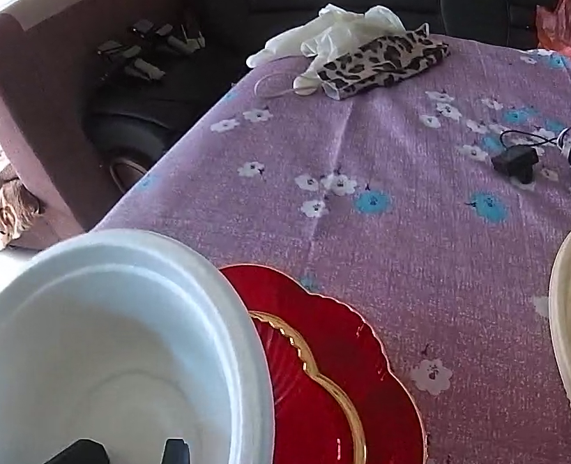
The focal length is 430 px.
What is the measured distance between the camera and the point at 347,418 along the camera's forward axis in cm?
12.7

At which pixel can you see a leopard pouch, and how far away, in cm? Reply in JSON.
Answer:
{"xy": [384, 55], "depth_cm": 42.4}

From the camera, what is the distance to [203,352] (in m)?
0.124

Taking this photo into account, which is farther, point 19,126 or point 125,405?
point 19,126

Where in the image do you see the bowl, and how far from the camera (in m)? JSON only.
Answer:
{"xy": [91, 390], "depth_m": 0.143}

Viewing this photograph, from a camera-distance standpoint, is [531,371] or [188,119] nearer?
[531,371]

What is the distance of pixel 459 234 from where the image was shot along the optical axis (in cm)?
26.7

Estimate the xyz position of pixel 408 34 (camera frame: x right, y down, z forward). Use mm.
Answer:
(150, -238, 455)

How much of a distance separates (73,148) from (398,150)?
1.140 metres

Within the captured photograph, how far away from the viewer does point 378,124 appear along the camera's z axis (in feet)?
1.206

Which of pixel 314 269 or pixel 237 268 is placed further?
pixel 314 269

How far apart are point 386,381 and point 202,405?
2.79 inches

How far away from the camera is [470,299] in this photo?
0.749ft

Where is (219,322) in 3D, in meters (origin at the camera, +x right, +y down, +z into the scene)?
(-0.016, 0.022, 0.104)

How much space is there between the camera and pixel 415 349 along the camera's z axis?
21.2 centimetres

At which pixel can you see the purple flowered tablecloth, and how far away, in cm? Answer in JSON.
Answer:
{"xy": [391, 195], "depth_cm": 30.1}

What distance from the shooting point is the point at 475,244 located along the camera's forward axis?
0.851 feet

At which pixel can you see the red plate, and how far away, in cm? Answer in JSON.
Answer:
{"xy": [342, 439], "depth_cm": 12.3}

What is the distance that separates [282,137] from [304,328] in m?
0.230

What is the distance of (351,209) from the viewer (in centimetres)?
29.3

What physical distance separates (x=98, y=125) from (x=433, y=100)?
107.1 cm
